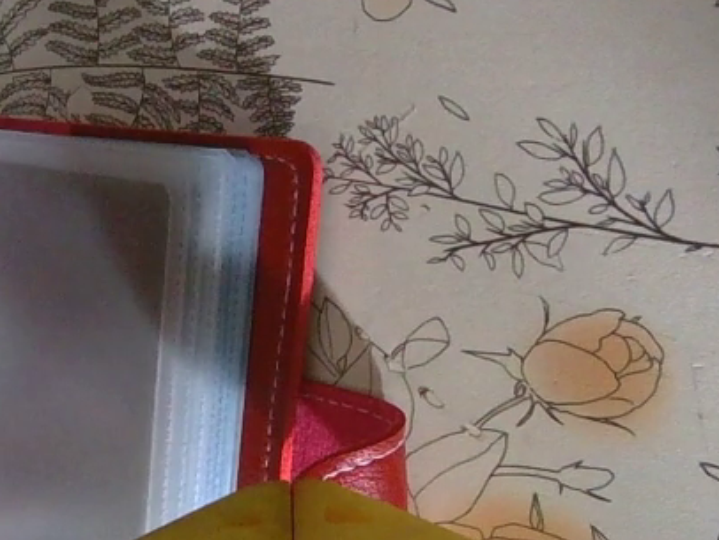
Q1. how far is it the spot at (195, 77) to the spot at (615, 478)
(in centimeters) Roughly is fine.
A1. roughly 10 cm

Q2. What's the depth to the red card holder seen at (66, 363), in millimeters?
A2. roughly 125 mm

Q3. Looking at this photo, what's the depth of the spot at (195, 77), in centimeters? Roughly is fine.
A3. roughly 13 cm

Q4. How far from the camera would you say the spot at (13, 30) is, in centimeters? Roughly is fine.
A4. roughly 14 cm

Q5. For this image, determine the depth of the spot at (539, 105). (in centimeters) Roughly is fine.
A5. roughly 10 cm

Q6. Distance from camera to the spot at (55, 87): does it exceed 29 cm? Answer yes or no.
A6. no

